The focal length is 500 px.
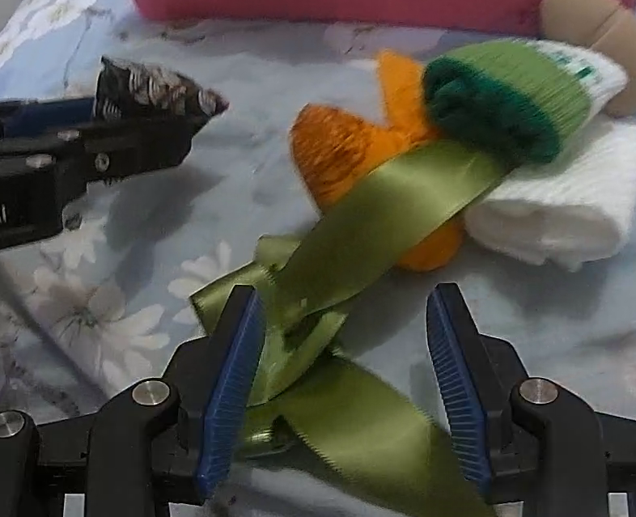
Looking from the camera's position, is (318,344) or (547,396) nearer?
(547,396)

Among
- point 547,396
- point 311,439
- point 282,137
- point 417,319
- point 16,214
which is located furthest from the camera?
point 282,137

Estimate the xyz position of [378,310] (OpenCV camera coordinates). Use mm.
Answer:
(19, 16, 155)

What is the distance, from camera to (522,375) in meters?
0.088

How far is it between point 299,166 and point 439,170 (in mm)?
42

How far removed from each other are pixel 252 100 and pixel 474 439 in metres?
0.175

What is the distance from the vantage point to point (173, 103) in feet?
0.544

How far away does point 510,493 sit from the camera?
0.231 ft

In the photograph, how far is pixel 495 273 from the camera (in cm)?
15.0

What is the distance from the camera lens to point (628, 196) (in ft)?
0.400

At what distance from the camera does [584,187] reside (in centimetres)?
12.4

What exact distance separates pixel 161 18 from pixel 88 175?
0.550ft

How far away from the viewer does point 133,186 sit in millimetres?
205

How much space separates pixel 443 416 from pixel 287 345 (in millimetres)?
48

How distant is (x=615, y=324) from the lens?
13.0 cm

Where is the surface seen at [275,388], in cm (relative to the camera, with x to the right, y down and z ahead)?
(-1.2, 3.6, 13.5)

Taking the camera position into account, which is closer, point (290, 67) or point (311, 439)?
point (311, 439)

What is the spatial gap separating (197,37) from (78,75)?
0.079 meters

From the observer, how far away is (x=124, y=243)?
0.191 m

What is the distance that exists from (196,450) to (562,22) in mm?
174

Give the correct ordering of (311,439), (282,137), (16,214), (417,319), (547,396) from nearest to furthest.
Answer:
(547,396) → (16,214) → (311,439) → (417,319) → (282,137)

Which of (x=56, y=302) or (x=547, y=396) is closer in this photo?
(x=547, y=396)

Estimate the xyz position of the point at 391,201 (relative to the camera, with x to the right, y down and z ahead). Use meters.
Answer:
(0.020, -0.015, 0.134)
